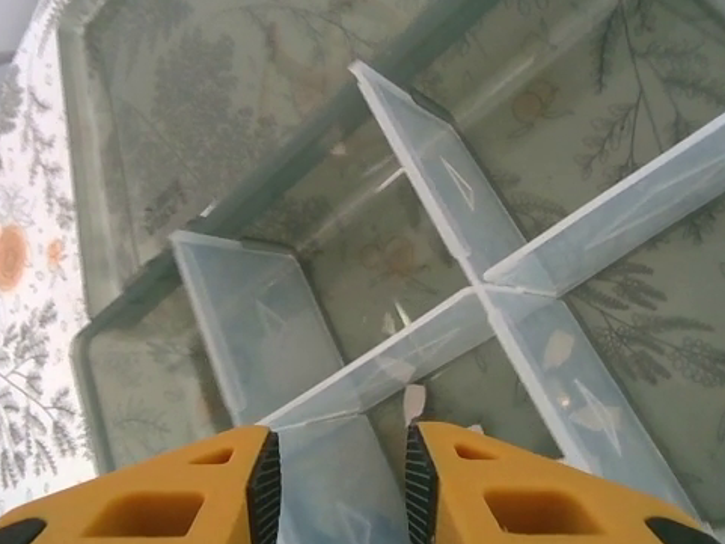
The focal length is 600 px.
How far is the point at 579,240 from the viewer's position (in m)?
0.124

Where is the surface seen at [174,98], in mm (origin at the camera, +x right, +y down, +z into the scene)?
(-88, -81, 271)

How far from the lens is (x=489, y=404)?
0.175 metres

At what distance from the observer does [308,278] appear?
0.705 feet

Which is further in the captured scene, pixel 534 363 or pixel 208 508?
pixel 534 363

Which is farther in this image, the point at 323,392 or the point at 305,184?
the point at 305,184

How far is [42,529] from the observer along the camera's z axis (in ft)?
0.203

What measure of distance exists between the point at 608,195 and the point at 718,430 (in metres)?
0.075

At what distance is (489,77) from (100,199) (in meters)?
0.181

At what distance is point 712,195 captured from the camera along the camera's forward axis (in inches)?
5.57

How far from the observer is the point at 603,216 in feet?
0.378

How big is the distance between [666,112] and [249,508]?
0.470ft

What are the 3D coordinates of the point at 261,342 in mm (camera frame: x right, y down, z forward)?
(-30, 21, 175)

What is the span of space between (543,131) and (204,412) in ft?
0.543

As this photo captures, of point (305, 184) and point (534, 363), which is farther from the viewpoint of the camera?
point (305, 184)

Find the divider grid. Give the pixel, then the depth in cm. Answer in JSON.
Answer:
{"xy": [463, 296], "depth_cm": 12.1}

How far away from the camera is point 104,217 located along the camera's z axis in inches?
10.22

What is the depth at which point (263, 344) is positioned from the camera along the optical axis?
175 mm
